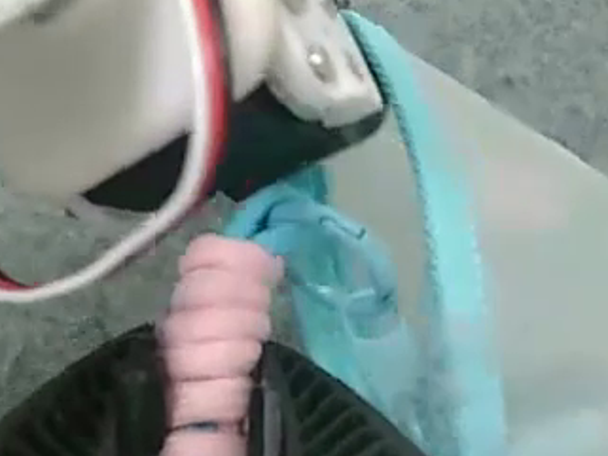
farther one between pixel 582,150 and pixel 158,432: pixel 582,150
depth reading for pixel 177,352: 13.1 centimetres
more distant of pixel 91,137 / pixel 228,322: pixel 228,322
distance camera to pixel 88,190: 11.3 centimetres
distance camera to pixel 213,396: 12.7 centimetres
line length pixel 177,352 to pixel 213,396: 0.9 centimetres
